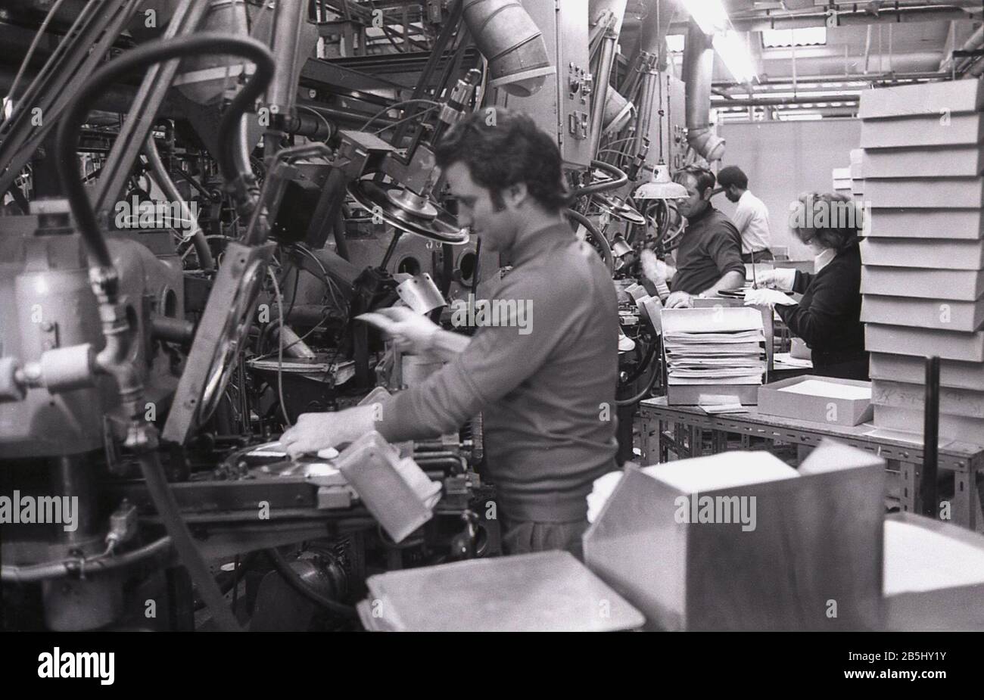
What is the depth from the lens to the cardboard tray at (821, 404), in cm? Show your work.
Edges: (758, 392), (872, 406)
True size parallel to the image plane ≈ 36.6 cm
Size in the image = √((872 − 758)² + (406 − 392)²) = 115 px
Focal length ≈ 900 px
Distance from the camera = focal length × true size / size in the image = 900 × 36.6 / 115 = 286.4 cm
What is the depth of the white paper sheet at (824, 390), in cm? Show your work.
Edges: (782, 387), (871, 397)
True size parallel to the image plane ≈ 29.7 cm
Size in the image = √((871 − 782)² + (397 − 387)²) = 90 px
Distance from the camera = focal length × true size / size in the image = 900 × 29.7 / 90 = 297.0 cm
